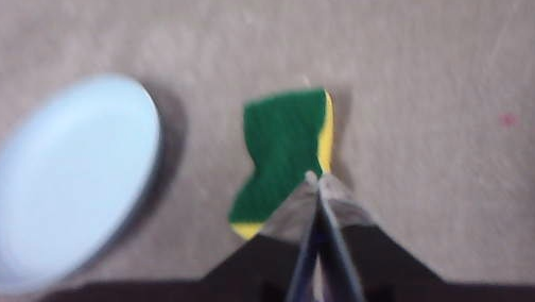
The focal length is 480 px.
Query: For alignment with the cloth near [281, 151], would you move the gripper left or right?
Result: The answer is left.
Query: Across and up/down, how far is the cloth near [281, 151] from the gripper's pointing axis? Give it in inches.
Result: You'd move 1.0 in left and 3.2 in down.
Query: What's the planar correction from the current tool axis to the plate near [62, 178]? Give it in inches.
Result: Move 9.2 in left and 6.2 in down.
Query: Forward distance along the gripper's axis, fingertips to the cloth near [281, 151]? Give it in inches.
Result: 6.9 in or so.
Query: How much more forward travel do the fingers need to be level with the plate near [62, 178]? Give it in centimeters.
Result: Looks like 26.9 cm.
